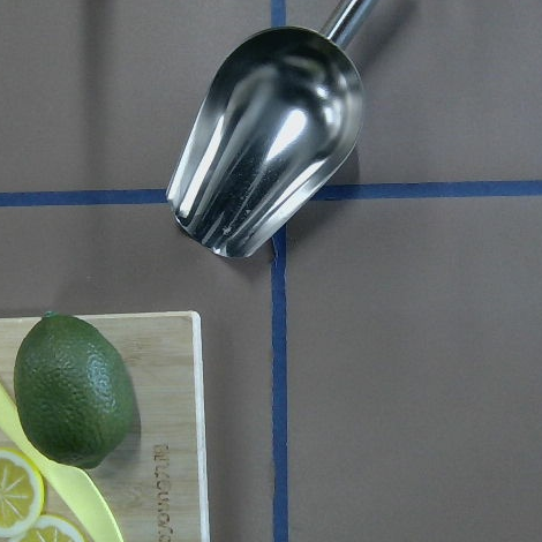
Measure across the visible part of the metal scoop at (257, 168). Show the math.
Actual span ≈ 15.0 cm
Opposite edges: (219, 254), (319, 34)
Apparent span = √((319 - 219)² + (254 - 34)²) = 242 px
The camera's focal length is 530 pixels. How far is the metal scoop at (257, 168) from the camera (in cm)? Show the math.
Distance = focal length × actual span / apparent span = 530 × 15.0 / 242 = 32.9 cm
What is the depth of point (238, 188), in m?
0.348
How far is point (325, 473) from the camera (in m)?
0.357
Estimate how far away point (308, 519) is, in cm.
35.7
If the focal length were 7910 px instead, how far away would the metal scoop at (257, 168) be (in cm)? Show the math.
Distance = focal length × actual span / apparent span = 7910 × 15.0 / 242 = 490.3 cm
